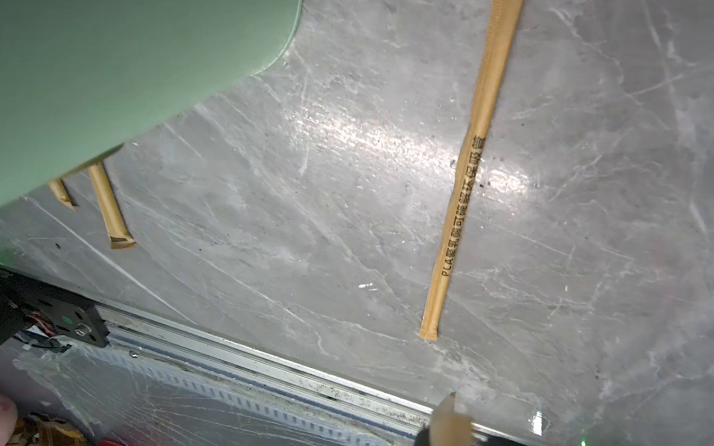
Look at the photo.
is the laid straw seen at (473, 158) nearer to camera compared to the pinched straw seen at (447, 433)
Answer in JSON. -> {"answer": false}
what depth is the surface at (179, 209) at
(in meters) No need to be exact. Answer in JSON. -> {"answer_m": 0.28}
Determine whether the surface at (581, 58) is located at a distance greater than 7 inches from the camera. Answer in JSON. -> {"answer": false}
